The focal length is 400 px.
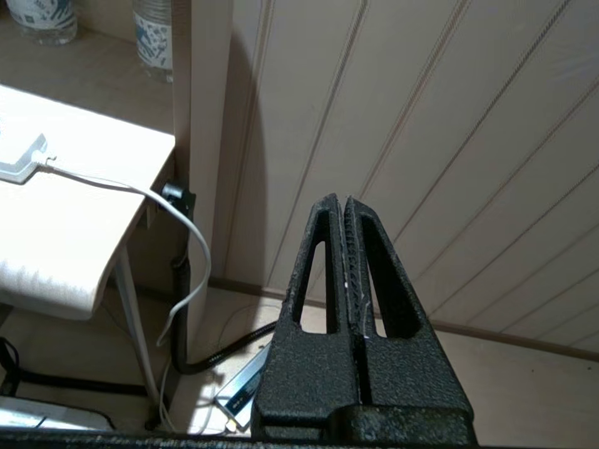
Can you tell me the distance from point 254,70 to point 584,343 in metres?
1.374

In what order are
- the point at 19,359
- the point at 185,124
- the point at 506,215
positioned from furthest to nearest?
the point at 19,359 > the point at 506,215 > the point at 185,124

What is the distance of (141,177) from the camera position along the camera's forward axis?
429 millimetres

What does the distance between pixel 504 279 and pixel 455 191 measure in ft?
1.297

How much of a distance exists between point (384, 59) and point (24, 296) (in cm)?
53.6

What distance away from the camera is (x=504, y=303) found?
115.6 centimetres

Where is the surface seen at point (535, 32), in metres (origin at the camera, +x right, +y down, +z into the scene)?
(0.310, -0.252, 0.521)

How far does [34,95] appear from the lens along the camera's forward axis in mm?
443

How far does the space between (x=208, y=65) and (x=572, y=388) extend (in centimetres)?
160.4

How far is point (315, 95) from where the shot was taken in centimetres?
66.0

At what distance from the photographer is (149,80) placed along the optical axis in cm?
50.5

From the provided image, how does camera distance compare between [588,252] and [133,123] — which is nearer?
[133,123]

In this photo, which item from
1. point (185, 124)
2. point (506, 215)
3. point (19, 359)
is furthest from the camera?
point (19, 359)

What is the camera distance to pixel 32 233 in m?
0.362

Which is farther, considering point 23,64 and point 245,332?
point 245,332

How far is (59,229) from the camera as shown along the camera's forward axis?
37.1cm

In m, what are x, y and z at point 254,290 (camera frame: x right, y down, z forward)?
(-0.139, 0.205, 1.256)

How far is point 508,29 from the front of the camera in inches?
20.64

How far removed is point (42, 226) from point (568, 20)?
2.109ft

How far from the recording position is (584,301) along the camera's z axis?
42.71 inches

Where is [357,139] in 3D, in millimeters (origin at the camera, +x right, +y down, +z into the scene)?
(105, -154, 728)

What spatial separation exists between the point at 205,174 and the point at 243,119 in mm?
167
